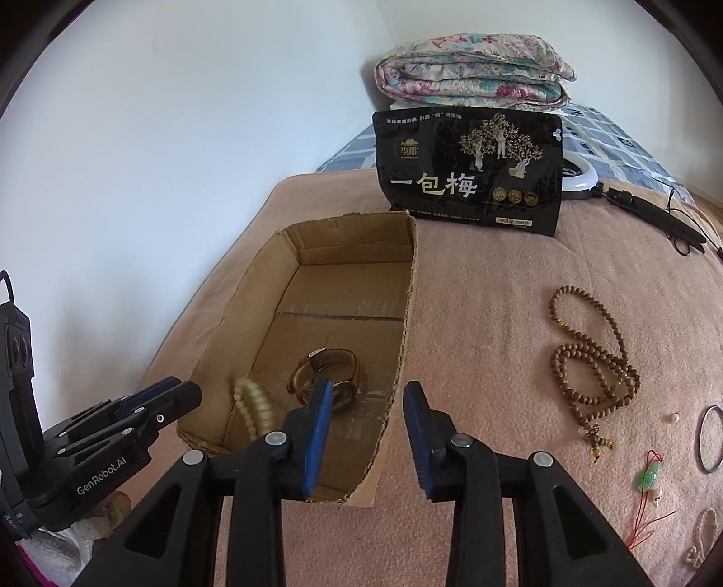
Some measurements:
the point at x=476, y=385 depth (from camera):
8 inches
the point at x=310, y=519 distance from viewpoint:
7 inches
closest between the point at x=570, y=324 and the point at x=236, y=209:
the point at x=570, y=324
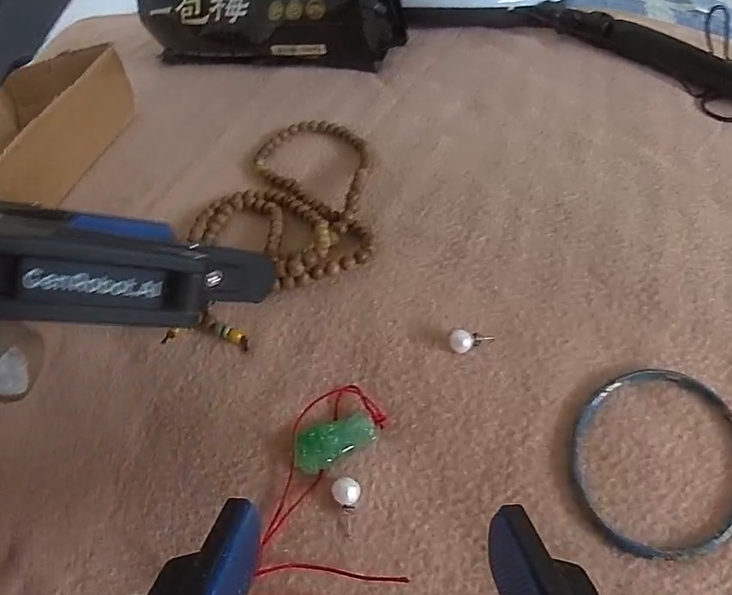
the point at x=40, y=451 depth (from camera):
7 inches
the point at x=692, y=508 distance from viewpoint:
5 inches
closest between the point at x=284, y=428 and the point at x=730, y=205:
the point at x=284, y=428
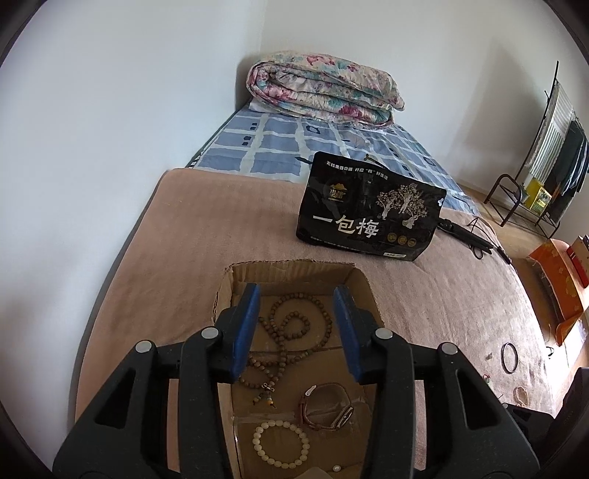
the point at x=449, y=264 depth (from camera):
16 inches
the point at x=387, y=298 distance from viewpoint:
13 inches
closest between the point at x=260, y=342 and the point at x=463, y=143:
the point at x=260, y=342
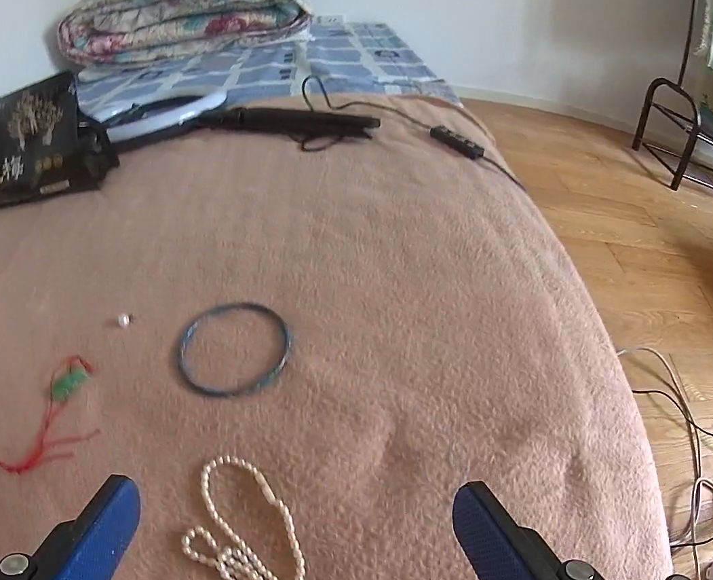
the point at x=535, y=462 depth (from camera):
8 inches
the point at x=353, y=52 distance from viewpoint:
36 inches
